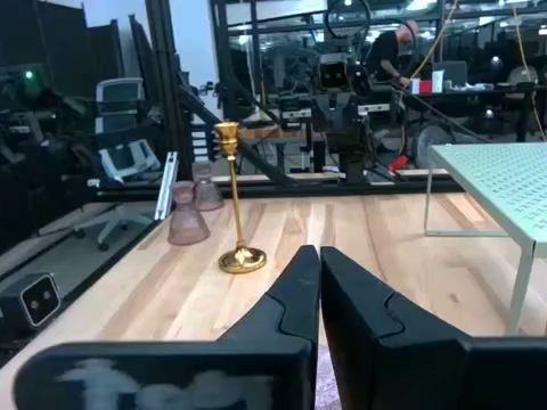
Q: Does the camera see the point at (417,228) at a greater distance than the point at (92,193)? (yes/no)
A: no
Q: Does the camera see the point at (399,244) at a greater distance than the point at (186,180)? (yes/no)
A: no
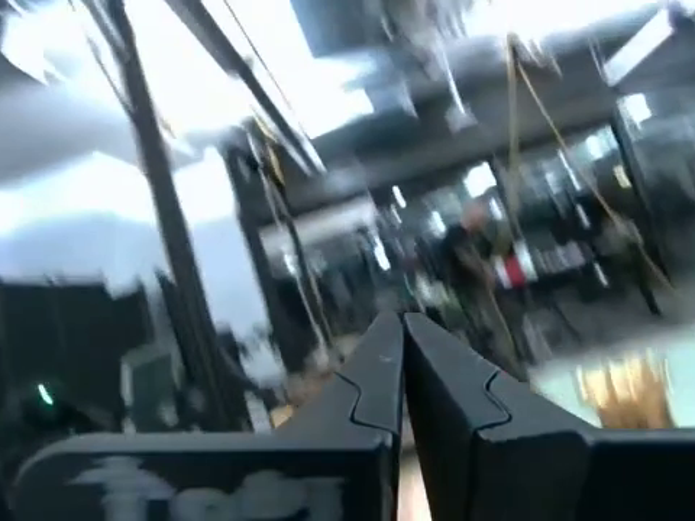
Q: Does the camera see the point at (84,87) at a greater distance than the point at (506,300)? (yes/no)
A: no
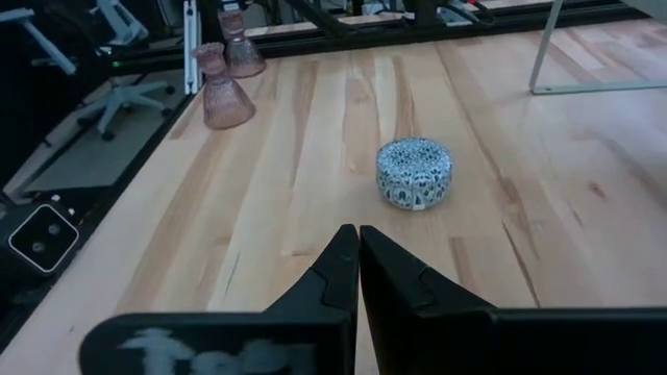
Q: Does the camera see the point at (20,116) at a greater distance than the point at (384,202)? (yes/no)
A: yes
